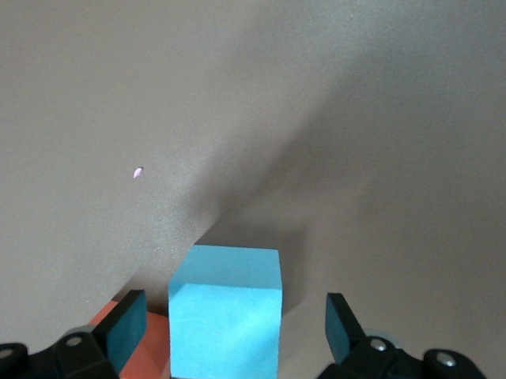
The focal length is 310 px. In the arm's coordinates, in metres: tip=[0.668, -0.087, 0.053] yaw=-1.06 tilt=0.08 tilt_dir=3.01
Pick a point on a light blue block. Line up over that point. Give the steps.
Light blue block: pixel (227, 311)
Spot straight below the gripper: (236, 308)
Gap right in the image ~ -0.004 m
Gap up in the image ~ -0.001 m
Image right, in the arm's axes = (cos(yaw), sin(yaw)) = (cos(-1.06), sin(-1.06)) = (0.489, -0.872)
Image up, in the arm's axes = (-sin(yaw), cos(yaw)) = (0.872, 0.489)
Move = gap right * image right + gap up * image up = -0.004 * (0.489, -0.872) + (-0.001) * (0.872, 0.489) = (-0.003, 0.003) m
Target = tip + move = (0.668, -0.087) + (-0.003, 0.003) = (0.665, -0.084) m
Length of the move = sqrt((-0.003)**2 + 0.003**2) = 0.004 m
Lined up before the move (within 0.02 m)? 0.004 < 0.02, so yes
